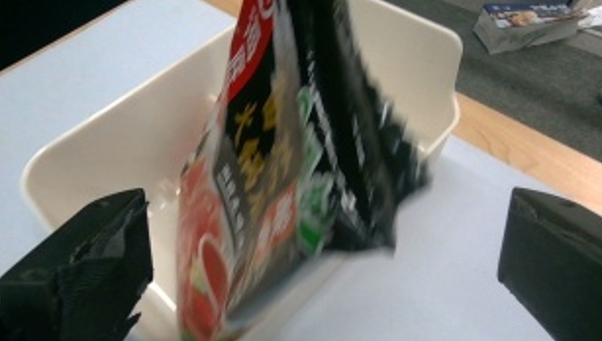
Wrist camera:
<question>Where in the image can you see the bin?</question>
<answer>(91, 163)</answer>
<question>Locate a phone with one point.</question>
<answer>This photo doesn't show any phone.</answer>
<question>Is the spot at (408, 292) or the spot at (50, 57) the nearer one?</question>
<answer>The spot at (408, 292).</answer>
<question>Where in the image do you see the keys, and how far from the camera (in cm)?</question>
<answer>I can't find the keys in this picture.</answer>
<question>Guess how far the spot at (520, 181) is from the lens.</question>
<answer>29.8 cm.</answer>
